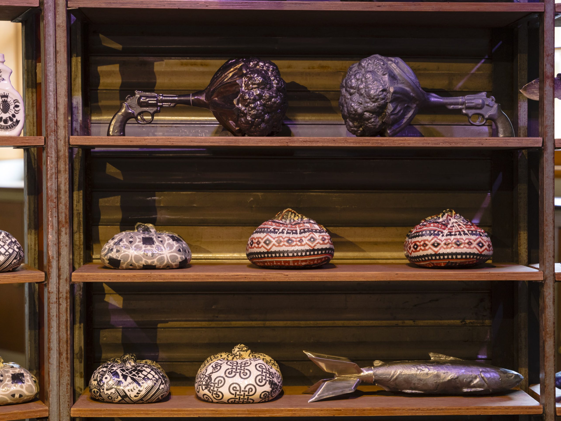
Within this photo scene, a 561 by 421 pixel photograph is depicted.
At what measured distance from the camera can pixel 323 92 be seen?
2178 millimetres

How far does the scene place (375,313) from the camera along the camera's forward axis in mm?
2184

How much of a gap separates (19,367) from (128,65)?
3.96ft

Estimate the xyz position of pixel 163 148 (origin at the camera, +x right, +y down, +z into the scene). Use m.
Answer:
(-0.45, -0.24, 2.05)

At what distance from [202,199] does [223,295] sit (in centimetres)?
40

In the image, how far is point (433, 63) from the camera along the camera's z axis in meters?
2.18

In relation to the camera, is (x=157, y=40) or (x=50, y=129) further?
(x=157, y=40)

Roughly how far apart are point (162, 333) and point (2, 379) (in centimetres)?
59

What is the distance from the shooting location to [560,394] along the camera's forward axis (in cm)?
191

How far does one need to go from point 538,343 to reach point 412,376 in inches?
25.7

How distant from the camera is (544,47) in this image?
179 cm

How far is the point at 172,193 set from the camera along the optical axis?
7.14 feet

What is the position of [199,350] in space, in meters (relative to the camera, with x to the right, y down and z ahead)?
(-0.33, 0.57, 2.18)

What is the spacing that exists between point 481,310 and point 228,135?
1268mm

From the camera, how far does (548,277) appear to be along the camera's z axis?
5.90 ft

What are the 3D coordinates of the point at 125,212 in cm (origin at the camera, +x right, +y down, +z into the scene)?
(-63, 1, 218)

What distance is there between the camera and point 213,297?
85.9 inches

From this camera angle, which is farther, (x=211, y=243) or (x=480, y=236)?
(x=211, y=243)

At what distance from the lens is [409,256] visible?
1.92 meters

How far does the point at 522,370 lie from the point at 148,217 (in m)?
1.63

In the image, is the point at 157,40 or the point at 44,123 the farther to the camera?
the point at 157,40
